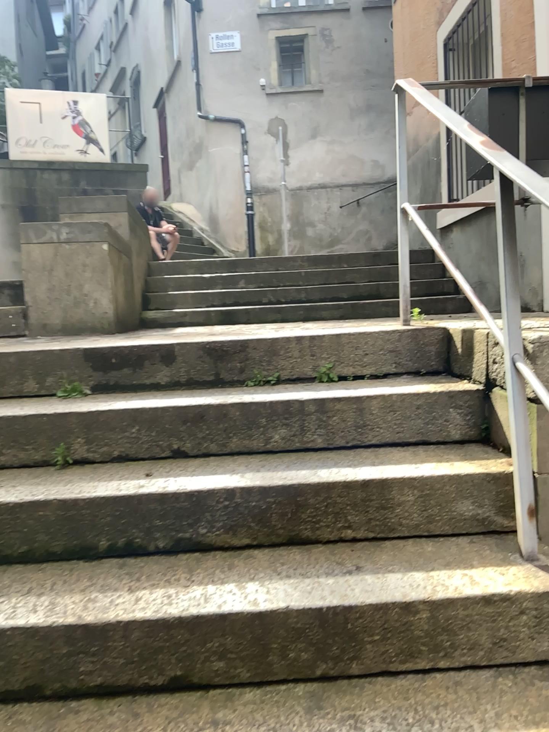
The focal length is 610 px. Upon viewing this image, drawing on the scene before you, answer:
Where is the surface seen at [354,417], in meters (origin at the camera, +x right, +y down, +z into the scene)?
(0.25, 0.18, 1.89)

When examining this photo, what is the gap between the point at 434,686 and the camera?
125 cm

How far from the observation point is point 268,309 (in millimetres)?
4863

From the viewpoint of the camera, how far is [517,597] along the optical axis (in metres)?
1.31

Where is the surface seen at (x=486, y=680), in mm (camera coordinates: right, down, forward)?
(439, 665, 1257)

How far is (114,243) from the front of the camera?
375 cm

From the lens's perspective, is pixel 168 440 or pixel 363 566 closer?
pixel 363 566

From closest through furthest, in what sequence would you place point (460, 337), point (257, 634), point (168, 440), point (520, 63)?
point (257, 634)
point (168, 440)
point (460, 337)
point (520, 63)

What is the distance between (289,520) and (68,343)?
1.08 m

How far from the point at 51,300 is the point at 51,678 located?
2.71m

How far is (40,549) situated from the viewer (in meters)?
1.58

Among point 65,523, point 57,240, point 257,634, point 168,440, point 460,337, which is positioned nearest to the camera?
point 257,634

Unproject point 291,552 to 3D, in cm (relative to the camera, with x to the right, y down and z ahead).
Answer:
(5, 49, 153)

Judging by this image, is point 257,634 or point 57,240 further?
point 57,240

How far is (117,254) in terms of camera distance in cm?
370

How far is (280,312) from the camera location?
4.82 meters

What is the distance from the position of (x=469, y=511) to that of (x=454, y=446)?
0.27 metres

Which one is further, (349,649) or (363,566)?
(363,566)

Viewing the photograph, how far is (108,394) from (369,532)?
991 mm

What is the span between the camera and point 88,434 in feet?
6.14

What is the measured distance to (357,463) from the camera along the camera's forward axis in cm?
172

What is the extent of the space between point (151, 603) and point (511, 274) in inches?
43.0

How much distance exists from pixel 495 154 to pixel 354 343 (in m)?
0.89
